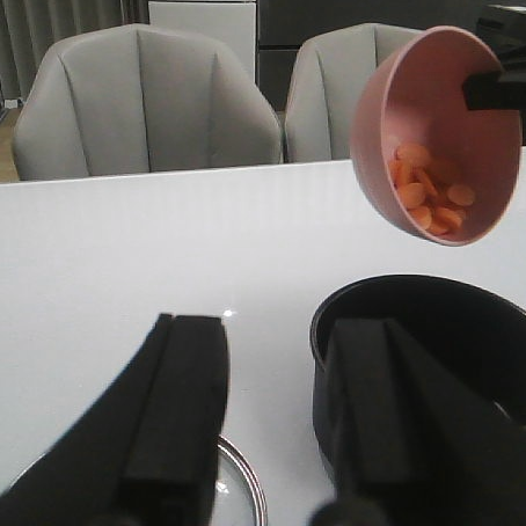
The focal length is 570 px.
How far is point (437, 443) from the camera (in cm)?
7.5
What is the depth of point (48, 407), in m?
0.450
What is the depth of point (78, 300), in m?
0.577
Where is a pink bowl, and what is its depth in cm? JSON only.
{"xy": [410, 103], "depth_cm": 38.8}
